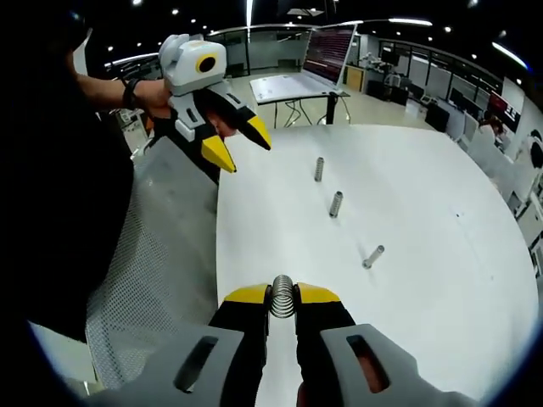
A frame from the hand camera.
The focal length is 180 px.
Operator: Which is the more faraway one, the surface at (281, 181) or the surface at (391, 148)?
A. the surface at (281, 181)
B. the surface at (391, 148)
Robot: B
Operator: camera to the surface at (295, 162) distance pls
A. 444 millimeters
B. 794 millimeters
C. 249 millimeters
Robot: A
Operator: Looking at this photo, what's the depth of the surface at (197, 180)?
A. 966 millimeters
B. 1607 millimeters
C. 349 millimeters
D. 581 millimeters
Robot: C
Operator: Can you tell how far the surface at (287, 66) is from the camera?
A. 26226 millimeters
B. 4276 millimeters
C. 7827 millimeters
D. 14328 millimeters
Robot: B
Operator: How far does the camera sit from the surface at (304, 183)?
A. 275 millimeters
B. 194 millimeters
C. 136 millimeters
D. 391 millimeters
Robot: D
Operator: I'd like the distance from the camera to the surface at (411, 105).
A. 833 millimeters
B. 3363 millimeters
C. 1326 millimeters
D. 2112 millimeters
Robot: B
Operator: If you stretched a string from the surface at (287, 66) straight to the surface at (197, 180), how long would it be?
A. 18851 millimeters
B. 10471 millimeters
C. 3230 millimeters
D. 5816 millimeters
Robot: D
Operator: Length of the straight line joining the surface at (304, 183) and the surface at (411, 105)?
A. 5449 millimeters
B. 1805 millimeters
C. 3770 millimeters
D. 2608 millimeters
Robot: A
